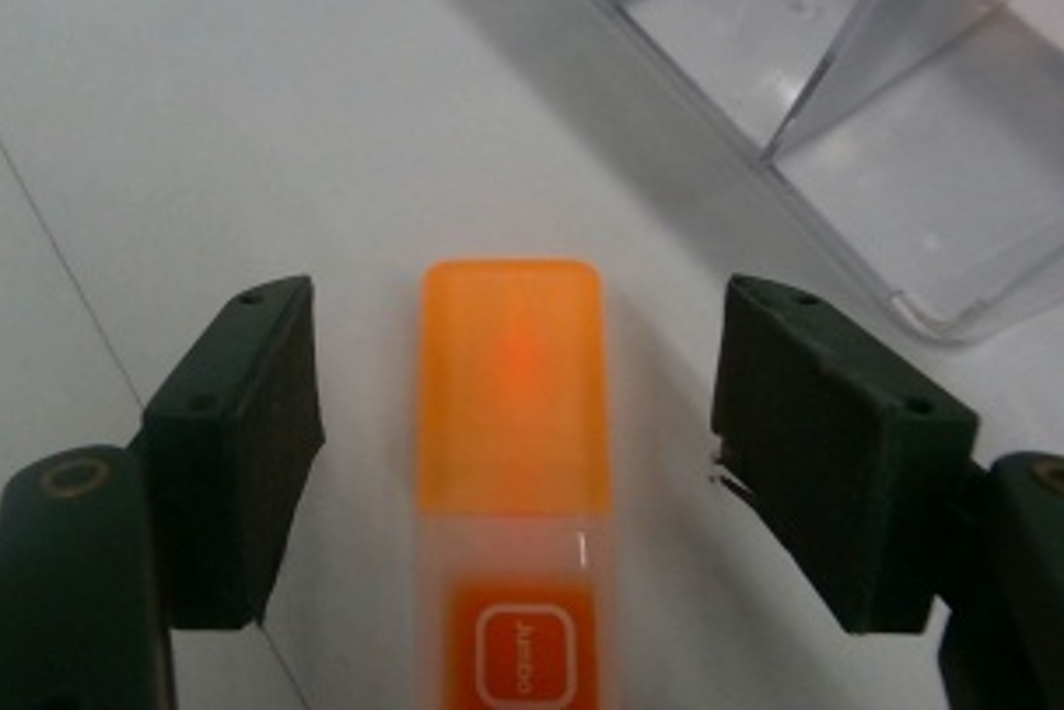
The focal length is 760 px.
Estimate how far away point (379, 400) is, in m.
0.122
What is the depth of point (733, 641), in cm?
10.7
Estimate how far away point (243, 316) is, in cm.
8.7
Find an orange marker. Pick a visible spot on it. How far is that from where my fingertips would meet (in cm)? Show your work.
Where the fingertips would meet: pixel (510, 333), depth ≈ 11.2 cm
Orange marker: pixel (516, 473), depth ≈ 9.9 cm
Forward = object depth - fingertip depth = 9.9 - 11.2 = -1.3 cm
Right of the fingertips ≈ 0.0 cm
Down from the fingertips ≈ 1.8 cm
Distance = √(forward² + right² + down²) = √((-1.3)² + 0.0² + 1.8²) = 2.2 cm
